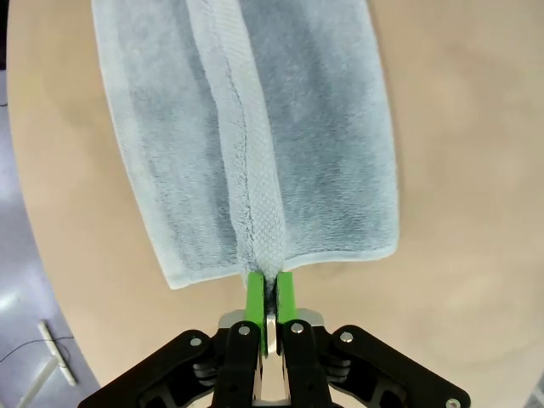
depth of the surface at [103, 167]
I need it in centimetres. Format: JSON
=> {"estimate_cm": 20.2}
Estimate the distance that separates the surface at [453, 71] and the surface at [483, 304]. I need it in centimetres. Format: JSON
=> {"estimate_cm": 21.2}
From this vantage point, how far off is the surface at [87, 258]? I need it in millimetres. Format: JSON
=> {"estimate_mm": 223}
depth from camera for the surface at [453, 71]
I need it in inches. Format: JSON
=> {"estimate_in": 7.1}
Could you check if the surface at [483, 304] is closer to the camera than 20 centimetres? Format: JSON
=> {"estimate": false}
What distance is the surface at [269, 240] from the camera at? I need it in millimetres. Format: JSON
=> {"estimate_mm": 151}
